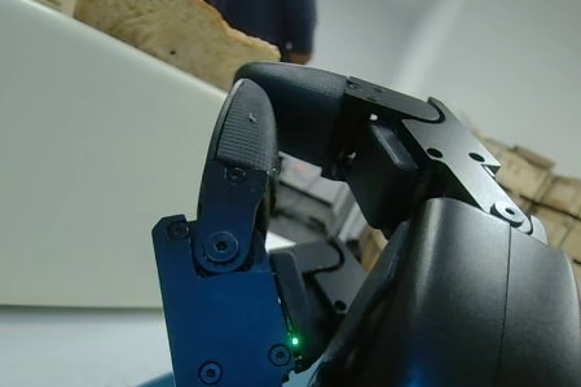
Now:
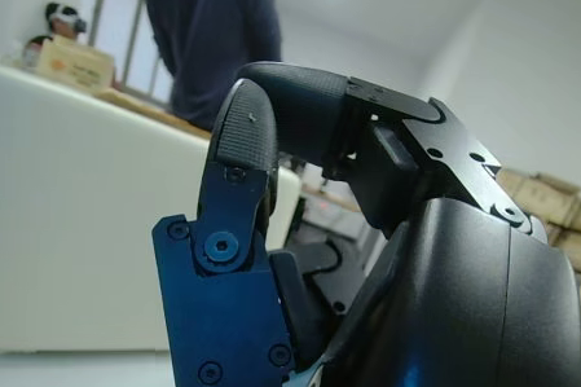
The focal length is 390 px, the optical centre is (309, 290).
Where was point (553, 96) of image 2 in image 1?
[536, 67]
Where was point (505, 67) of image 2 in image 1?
[491, 33]
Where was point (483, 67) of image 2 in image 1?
[469, 32]
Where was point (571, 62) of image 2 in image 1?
[556, 34]
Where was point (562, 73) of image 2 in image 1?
[546, 44]
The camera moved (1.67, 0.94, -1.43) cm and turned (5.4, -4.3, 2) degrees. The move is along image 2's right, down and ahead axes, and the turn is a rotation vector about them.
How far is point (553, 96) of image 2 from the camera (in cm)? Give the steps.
In image 1: (536, 67)
Lens distortion: small
Without the rotation = (536, 67) rotated by (-5.4, 4.3, -2) degrees = (557, 96)
Parallax in x = 557 - 553 = 4 px, too small to triangulate
Estimated depth: about 240.0 cm
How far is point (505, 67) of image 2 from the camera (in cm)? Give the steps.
In image 1: (491, 33)
Lens distortion: small
Without the rotation = (491, 33) rotated by (-5.4, 4.3, -2) degrees = (508, 68)
Parallax in x = 508 - 505 = 3 px, too small to triangulate
Estimated depth: about 240.0 cm
